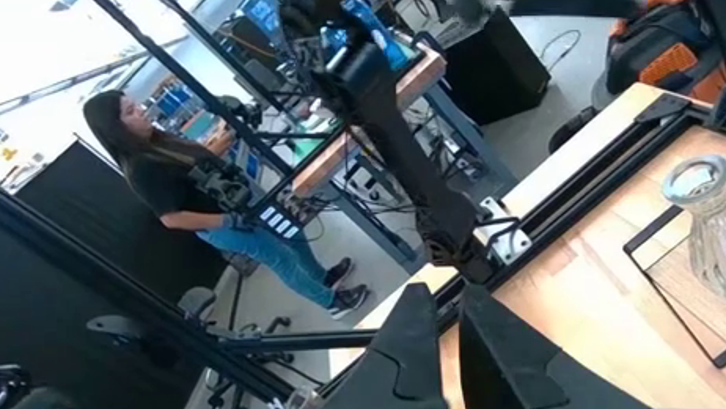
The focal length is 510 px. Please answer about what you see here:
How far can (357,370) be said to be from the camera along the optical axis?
67mm

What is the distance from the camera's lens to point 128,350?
9.048ft

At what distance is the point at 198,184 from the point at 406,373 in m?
2.132

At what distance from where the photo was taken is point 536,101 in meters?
2.761

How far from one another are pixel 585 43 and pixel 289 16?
2800 mm

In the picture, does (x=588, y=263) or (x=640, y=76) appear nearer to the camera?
(x=588, y=263)

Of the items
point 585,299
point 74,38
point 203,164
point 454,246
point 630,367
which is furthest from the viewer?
point 74,38

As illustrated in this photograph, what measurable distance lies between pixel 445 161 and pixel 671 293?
2.247 m

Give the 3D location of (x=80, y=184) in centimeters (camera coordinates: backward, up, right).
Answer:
(-373.5, 13.3, -196.4)

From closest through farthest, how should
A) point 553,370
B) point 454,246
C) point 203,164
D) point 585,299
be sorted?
point 553,370
point 585,299
point 454,246
point 203,164

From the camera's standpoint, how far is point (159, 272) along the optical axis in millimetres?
3733

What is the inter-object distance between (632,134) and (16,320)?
9.321ft

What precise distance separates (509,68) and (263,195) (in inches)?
58.86

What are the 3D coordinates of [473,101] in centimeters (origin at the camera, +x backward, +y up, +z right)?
(-297.1, 60.5, 65.8)

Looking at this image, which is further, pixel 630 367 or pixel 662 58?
pixel 662 58

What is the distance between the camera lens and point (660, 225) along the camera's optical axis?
1.251 ft

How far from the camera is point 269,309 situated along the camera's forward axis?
322.3 centimetres

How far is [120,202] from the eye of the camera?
12.520 ft

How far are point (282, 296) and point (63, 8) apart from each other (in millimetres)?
3164

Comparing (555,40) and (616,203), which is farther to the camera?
(555,40)

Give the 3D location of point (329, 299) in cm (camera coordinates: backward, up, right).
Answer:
(-254.6, -47.5, -16.2)

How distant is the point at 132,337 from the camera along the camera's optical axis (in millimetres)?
2633

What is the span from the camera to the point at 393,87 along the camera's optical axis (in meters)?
0.596
